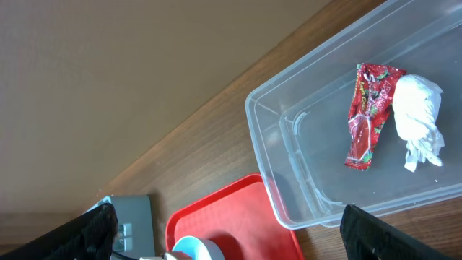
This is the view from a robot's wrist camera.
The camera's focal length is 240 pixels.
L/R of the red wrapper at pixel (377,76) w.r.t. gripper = Right
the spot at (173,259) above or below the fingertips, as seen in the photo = Below
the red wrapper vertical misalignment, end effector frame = Up by 0.9 cm
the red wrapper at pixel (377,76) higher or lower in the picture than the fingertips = Higher
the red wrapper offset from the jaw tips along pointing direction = 22.6 cm
